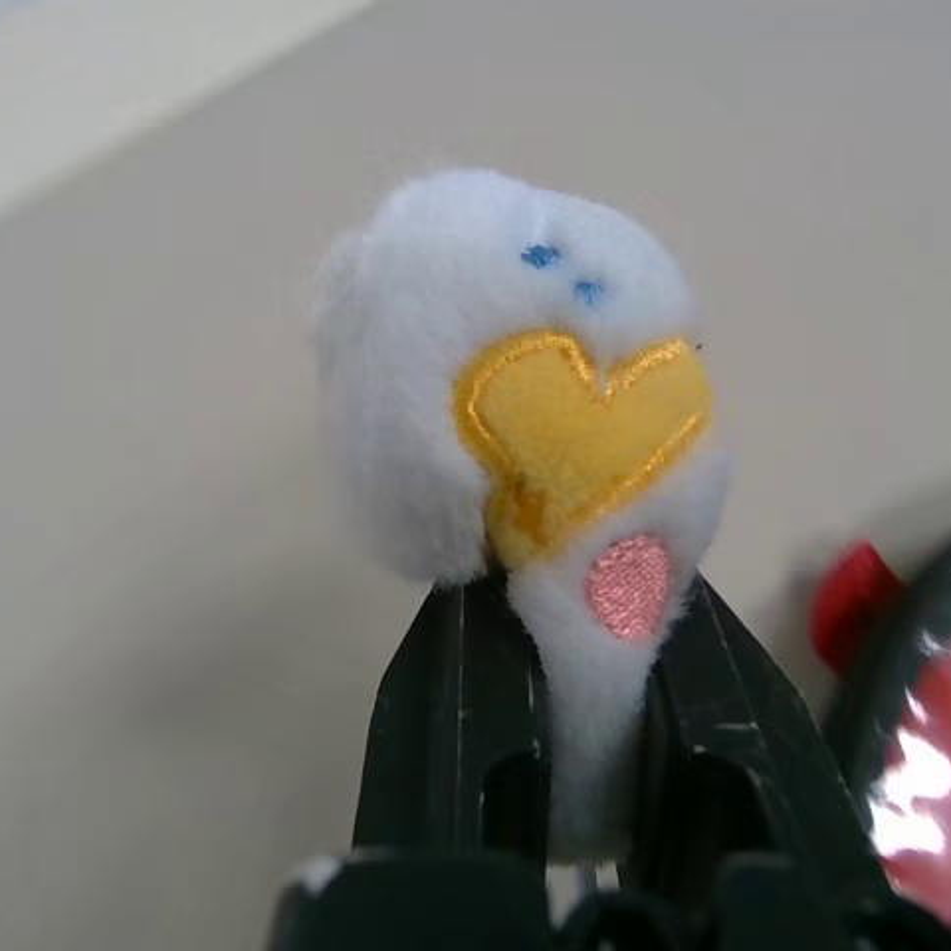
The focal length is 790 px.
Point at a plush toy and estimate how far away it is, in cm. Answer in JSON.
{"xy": [529, 397], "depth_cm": 7.0}
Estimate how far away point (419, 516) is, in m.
0.073
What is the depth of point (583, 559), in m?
0.067
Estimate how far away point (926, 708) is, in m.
0.150
